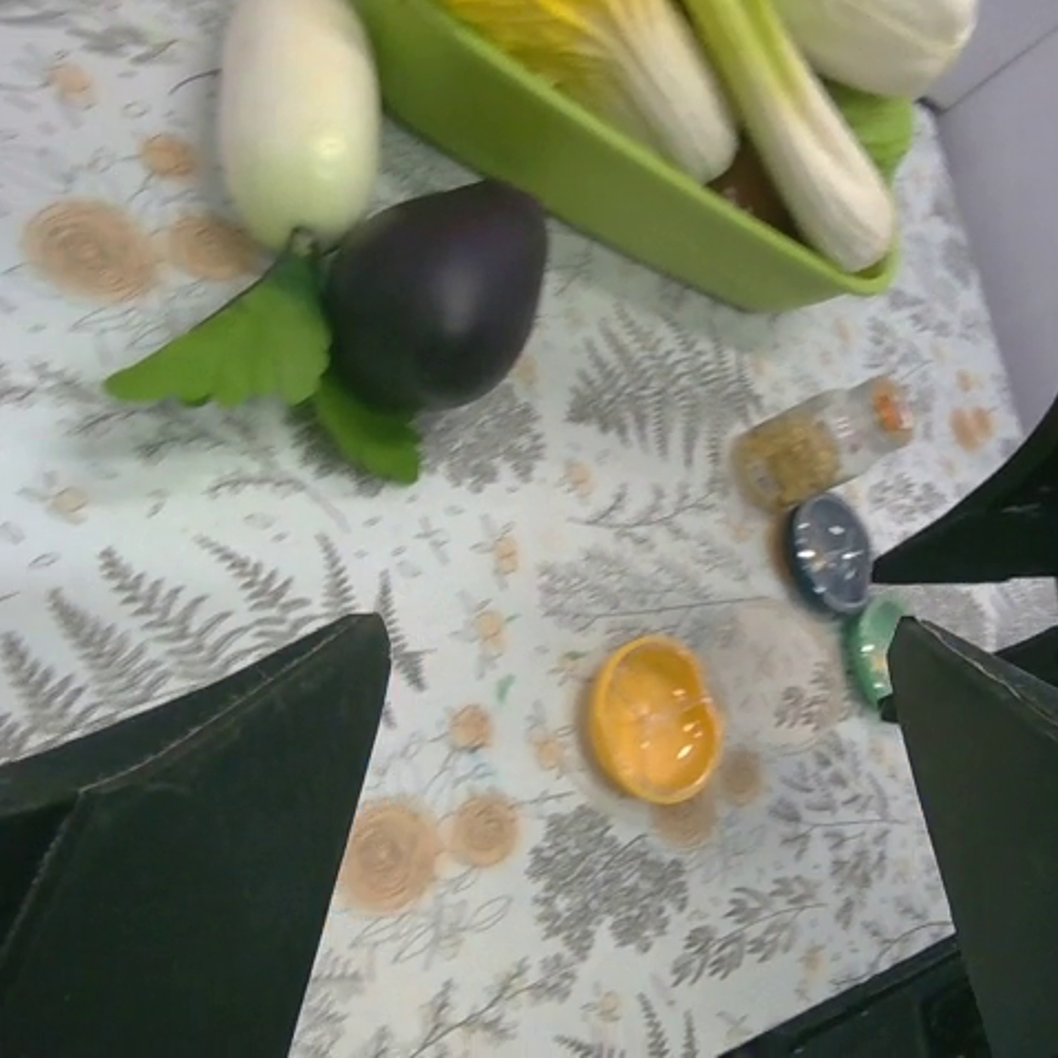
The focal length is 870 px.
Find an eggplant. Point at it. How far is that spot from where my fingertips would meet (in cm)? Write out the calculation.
Where the fingertips would meet: at (639, 641), depth ~ 14.9 cm
Eggplant: at (431, 297), depth ~ 30.9 cm
Forward = object depth - fingertip depth = 30.9 - 14.9 = 16.0 cm
Right of the fingertips ~ -7.6 cm
Down from the fingertips ~ -10.3 cm
Distance = sqrt(forward**2 + right**2 + down**2) = sqrt(16.0**2 + (-7.6)**2 + (-10.3)**2) = 20.5 cm
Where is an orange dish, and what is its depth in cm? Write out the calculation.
Pixel: (657, 727)
Edges: (656, 637), (656, 802)
Size in pixels = 802 - 637 = 165 px
Physical size ~ 7.4 cm
Distance = focal length * physical size / size in pixels = 870 * 7.4 / 165 = 39.0 cm
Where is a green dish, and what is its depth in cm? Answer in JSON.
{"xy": [451, 87], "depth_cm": 37.2}
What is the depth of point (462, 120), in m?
0.392
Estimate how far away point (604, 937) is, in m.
0.357
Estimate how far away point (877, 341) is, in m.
0.658
